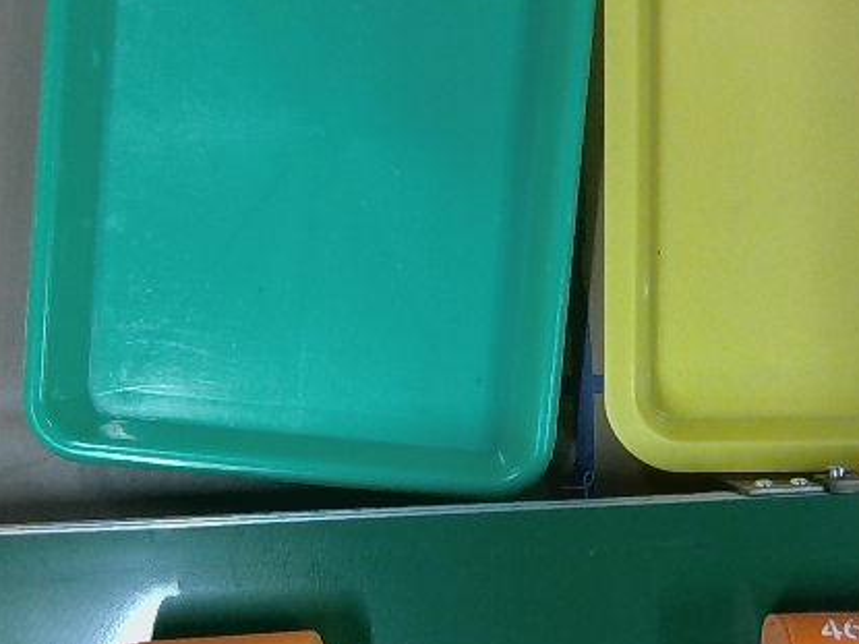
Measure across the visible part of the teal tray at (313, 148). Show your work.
Actual span ≈ 24.9 cm
Edges: (38, 189), (571, 222)
Span in the image = √((571 − 38)² + (222 − 189)²) = 534 px
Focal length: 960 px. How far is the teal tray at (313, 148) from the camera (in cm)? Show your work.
Depth = focal length × actual span / span in the image = 960 × 24.9 / 534 = 44.8 cm
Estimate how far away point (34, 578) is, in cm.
41.8
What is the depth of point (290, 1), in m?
0.461
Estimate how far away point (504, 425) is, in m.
0.468
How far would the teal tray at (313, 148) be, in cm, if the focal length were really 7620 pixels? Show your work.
Depth = focal length × actual span / span in the image = 7620 × 24.9 / 534 = 355.3 cm
